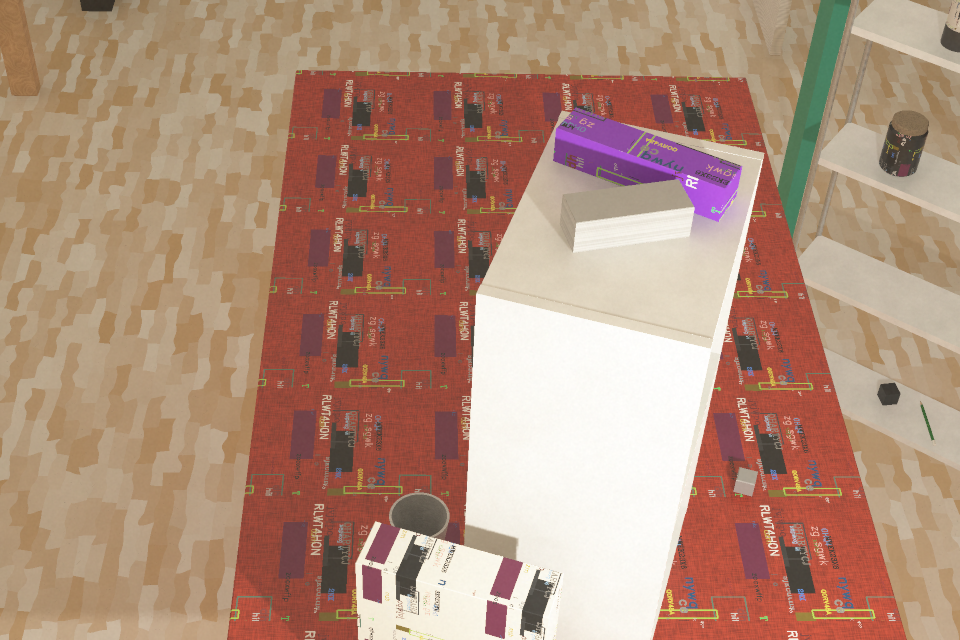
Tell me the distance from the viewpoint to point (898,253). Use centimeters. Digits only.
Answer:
363
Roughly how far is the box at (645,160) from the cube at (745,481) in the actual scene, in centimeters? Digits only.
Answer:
62
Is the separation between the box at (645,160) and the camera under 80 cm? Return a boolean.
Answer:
false
